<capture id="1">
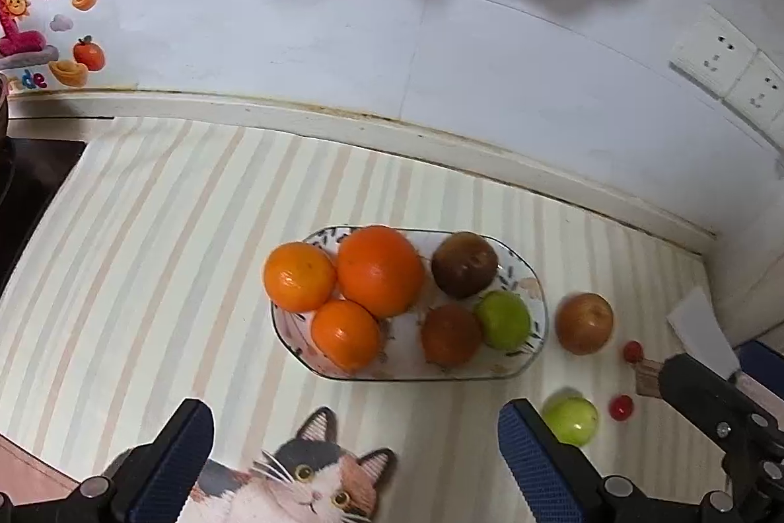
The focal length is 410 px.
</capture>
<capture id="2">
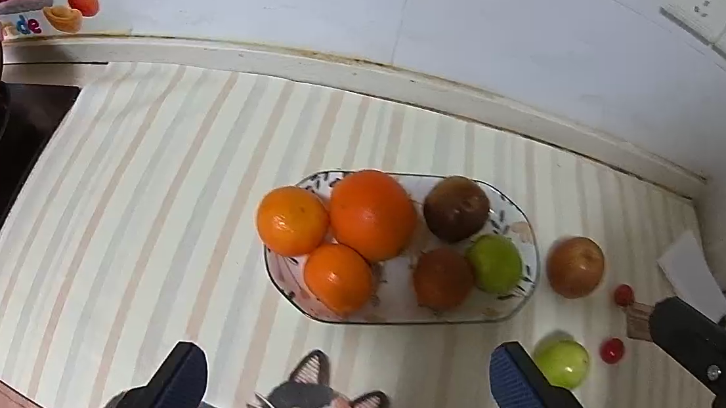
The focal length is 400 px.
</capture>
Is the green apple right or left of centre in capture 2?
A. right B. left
A.

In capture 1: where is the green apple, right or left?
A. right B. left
A.

